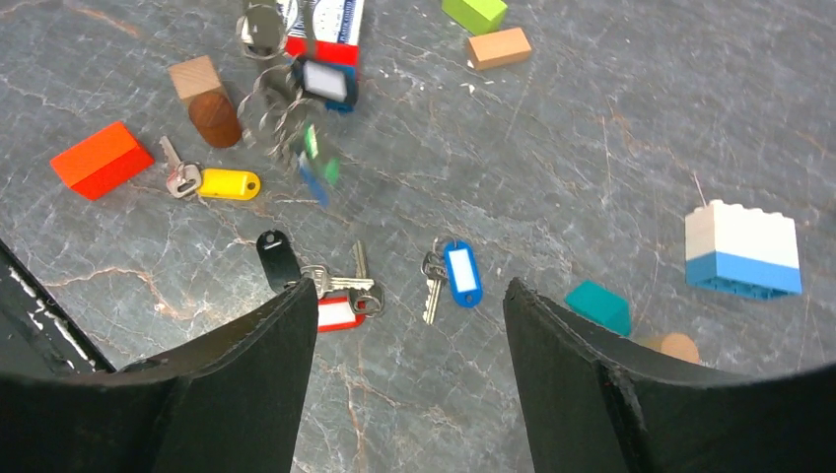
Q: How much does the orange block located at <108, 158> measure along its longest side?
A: ~5 centimetres
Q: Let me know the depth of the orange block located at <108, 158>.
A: ~28 centimetres
